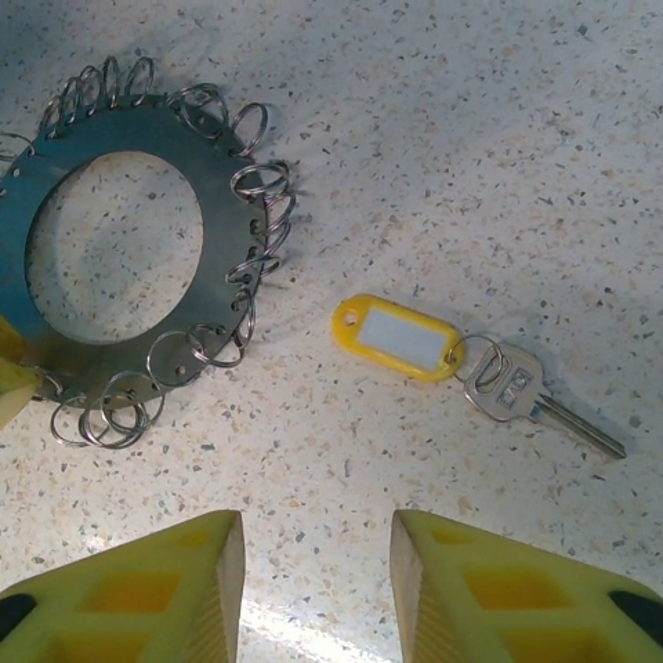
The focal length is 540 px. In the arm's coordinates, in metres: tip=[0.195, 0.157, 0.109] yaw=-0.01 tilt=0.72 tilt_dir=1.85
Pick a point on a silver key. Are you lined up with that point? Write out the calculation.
Silver key: pixel (507, 392)
Going straight down, the gripper lands at: (385, 497)
Offset right in the picture ~ 0.043 m
Offset up in the picture ~ 0.035 m
Picture right, in the arm's axes = (cos(yaw), sin(yaw)) = (cos(-0.01), sin(-0.01)) = (1.000, -0.010)
Picture up, in the arm's axes = (-sin(yaw), cos(yaw)) = (0.010, 1.000)
Move = offset right * picture right + offset up * picture up = 0.043 * (1.000, -0.010) + 0.035 * (0.010, 1.000) = (0.043, 0.035) m
Target = tip + move = (0.195, 0.157) + (0.043, 0.035) = (0.238, 0.192) m
Distance to move = sqrt(0.043**2 + 0.035**2) = 0.055 m
Lined up (within 0.02 m)? 0.055 >= 0.02, so no
